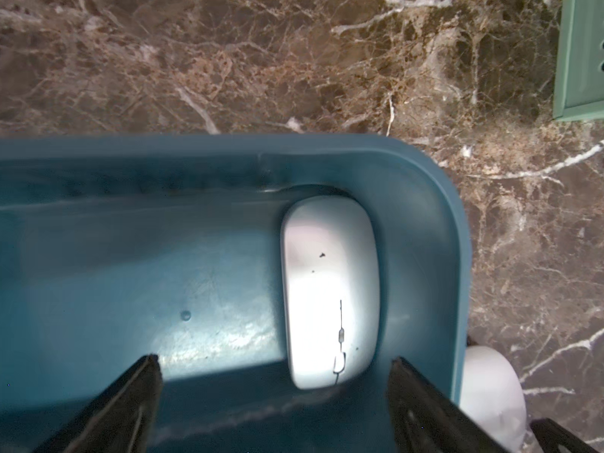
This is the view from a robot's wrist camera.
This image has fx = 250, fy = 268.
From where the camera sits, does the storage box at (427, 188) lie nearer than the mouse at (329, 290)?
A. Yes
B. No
A
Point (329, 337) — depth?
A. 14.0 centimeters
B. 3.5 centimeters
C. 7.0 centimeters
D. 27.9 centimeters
A
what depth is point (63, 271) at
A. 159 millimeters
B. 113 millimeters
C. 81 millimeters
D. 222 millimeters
B
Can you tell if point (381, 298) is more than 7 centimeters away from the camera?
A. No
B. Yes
B
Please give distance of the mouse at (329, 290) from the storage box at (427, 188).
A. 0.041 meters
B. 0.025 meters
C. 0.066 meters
C
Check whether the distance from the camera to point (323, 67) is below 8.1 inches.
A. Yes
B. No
A
